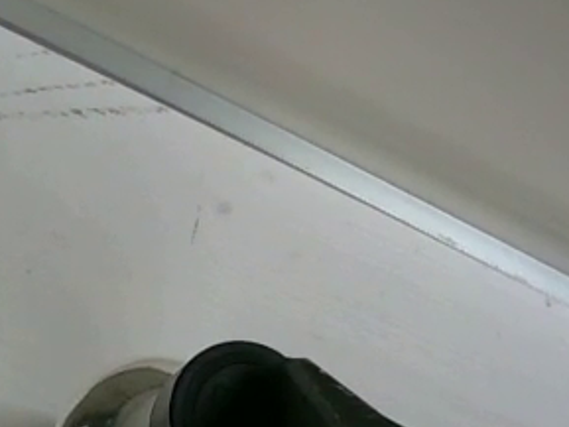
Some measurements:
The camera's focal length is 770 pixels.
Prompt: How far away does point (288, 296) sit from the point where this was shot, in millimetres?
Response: 443 mm.

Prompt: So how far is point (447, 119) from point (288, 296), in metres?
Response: About 0.137 m apart.

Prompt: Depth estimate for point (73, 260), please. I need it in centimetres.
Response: It's roughly 40.4 cm from the lens.

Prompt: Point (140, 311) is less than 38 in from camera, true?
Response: yes

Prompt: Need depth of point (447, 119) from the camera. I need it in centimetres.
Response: Depth: 46.8 cm.

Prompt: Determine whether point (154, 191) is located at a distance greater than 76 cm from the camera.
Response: no

